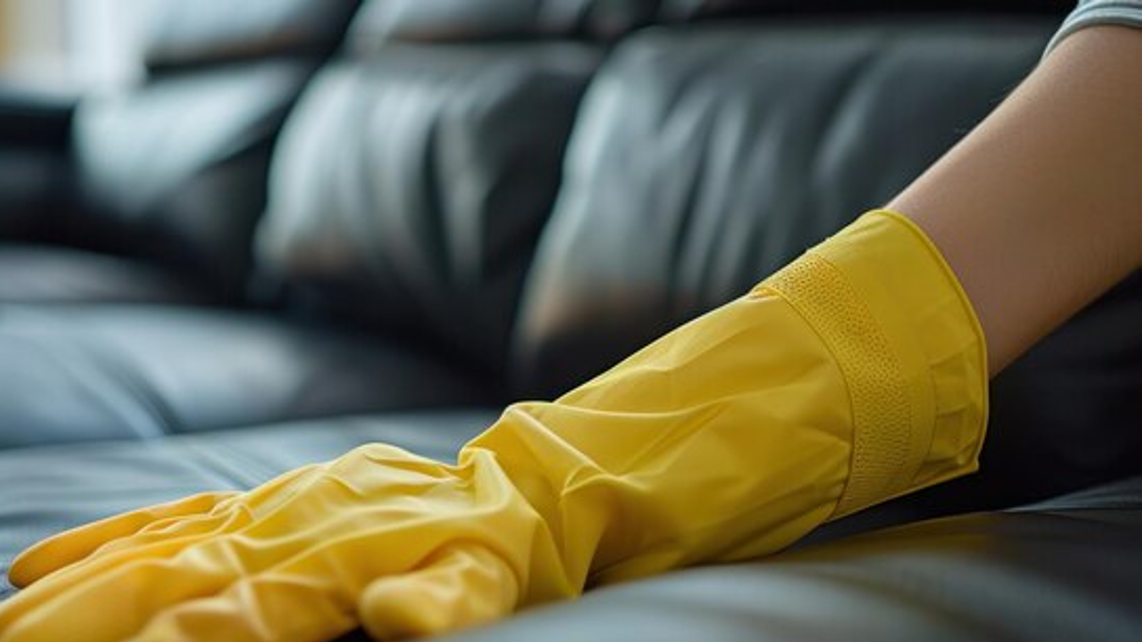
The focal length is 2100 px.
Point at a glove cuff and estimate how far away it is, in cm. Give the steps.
Location: (895, 353)
Edge pixels: (859, 219), (931, 483)
Apparent size = √((931 − 859)² + (483 − 219)²) = 274 px
True size ≈ 8.1 cm
Depth = focal length × true size / apparent size = 2100 × 8.1 / 274 = 62.1 cm
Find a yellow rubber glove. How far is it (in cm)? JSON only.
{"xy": [536, 487], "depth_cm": 60.9}
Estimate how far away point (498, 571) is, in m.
0.558
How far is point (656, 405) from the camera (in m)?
0.622
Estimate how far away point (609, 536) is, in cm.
60.3
